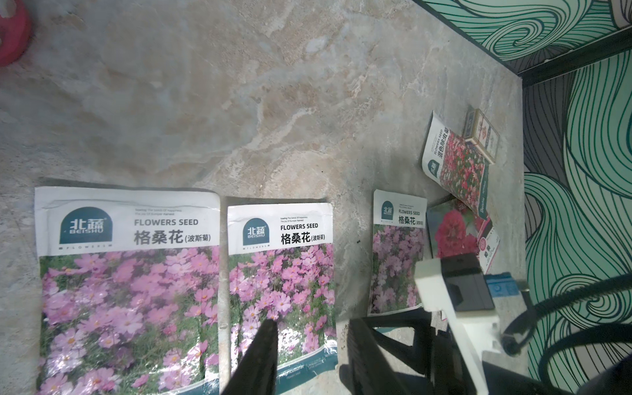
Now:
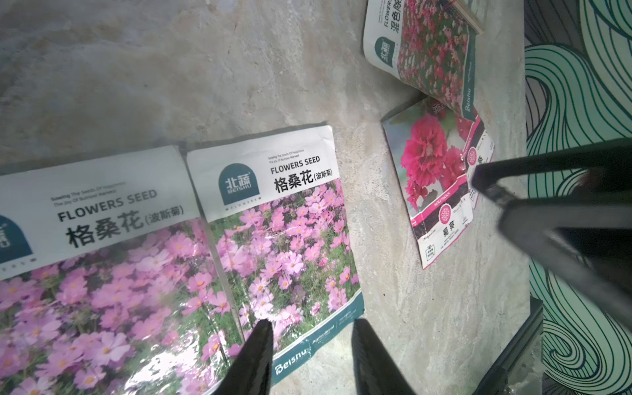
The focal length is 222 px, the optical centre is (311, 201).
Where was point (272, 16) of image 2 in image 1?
[379, 144]
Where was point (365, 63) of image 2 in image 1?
[421, 172]
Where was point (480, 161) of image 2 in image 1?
[488, 249]
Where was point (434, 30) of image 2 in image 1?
[463, 159]
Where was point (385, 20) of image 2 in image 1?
[435, 150]
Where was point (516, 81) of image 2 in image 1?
[517, 196]
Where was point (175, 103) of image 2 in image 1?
[332, 181]
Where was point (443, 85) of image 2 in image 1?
[466, 192]
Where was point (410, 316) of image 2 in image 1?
hidden
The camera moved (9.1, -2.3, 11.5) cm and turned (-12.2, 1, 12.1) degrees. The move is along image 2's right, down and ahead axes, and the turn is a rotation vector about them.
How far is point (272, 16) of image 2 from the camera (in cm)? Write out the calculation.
In image 1: (379, 144)
Lens distortion: small, but non-square pixels can throw off triangulation
Depth ≈ 16.1 cm
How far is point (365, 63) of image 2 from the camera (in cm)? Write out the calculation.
In image 1: (421, 172)
Lens distortion: small, but non-square pixels can throw off triangulation
Depth ≈ 20.7 cm
